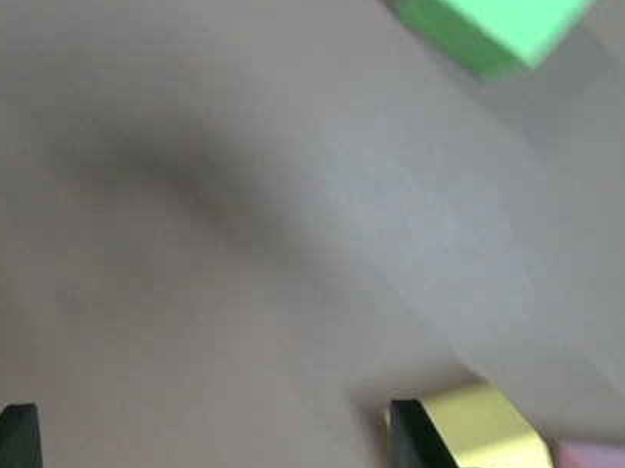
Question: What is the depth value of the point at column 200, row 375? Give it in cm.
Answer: 32 centimetres from the camera.

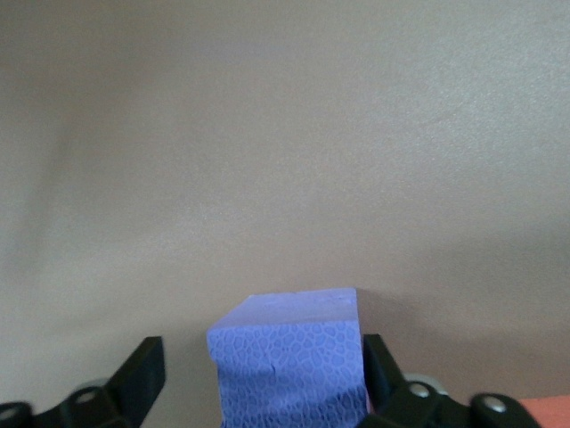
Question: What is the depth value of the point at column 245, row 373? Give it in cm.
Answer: 13 centimetres from the camera.

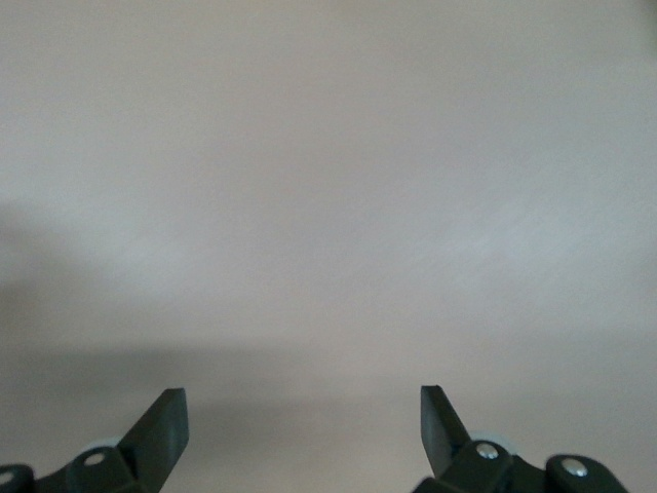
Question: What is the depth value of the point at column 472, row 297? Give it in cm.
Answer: 30 centimetres from the camera.

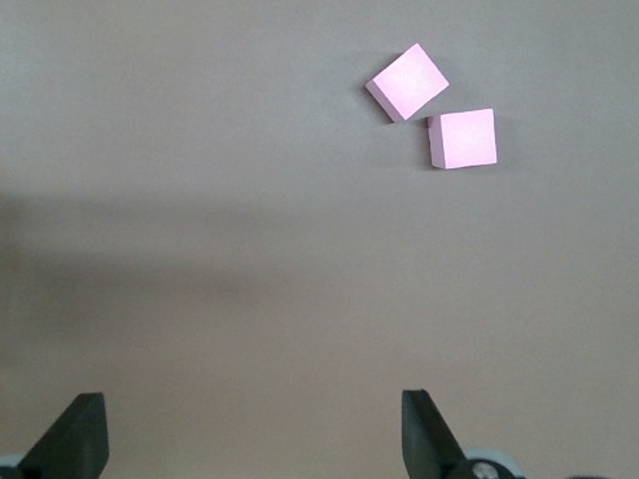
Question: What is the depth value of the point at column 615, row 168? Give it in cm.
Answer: 64 centimetres from the camera.

